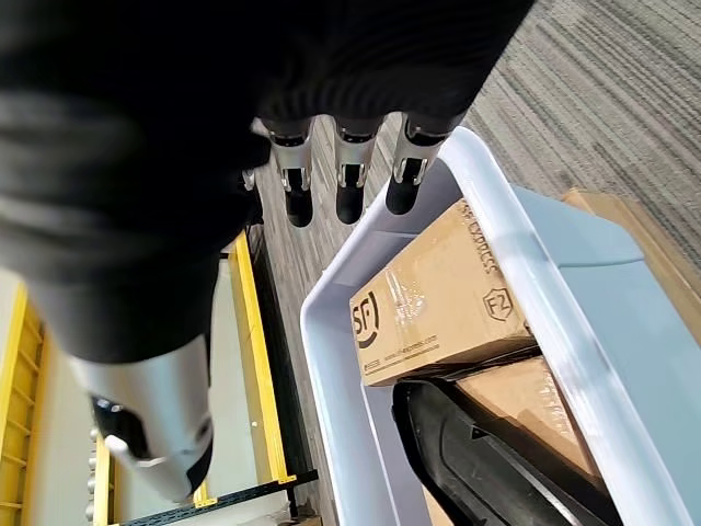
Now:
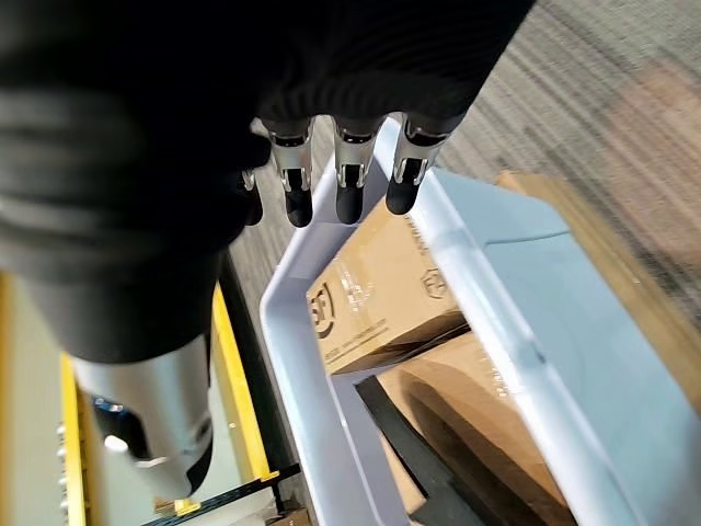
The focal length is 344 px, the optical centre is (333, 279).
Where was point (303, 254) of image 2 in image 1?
[352, 261]
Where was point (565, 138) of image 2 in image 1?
[640, 158]
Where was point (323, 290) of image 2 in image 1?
[368, 299]
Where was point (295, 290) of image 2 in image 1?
[338, 297]
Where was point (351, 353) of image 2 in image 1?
[393, 367]
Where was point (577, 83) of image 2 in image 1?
[658, 101]
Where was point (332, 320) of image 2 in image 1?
[375, 331]
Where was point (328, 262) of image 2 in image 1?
[377, 271]
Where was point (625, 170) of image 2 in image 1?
out of view
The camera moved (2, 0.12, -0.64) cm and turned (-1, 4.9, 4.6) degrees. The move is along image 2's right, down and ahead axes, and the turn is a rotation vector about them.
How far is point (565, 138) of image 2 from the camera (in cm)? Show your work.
Same point in image 1: (640, 158)
Lens distortion: small
Without the rotation = (640, 158) rotated by (1, -4.9, -4.6) degrees = (583, 138)
Parallax in x = 583 - 565 = 18 px
Pixels from centre = 583 - 333 = 250 px
Depth = (focal length * move right - pixels from centre * move ahead) / parallax = (344 * 2 - 250 * (-0.64)) / 18 = (688 - (-160)) / 18 = 848 / 18 = 47.1 cm
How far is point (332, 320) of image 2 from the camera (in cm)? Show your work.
Same point in image 1: (375, 331)
Lens distortion: small
Without the rotation = (375, 331) rotated by (1, -4.9, -4.6) degrees = (349, 322)
Parallax in x = 349 - 332 = 17 px
Pixels from centre = 349 - 333 = 16 px
Depth = (focal length * move right - pixels from centre * move ahead) / parallax = (344 * 2 - 16 * (-0.64)) / 17 = (688 - (-10.24)) / 17 = 698.24 / 17 = 41.1 cm
